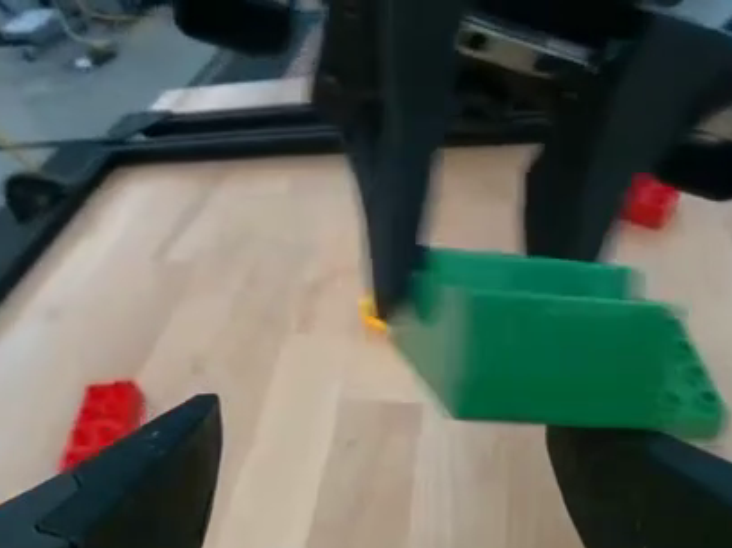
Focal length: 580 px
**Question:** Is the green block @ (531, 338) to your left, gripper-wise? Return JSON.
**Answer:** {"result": false}

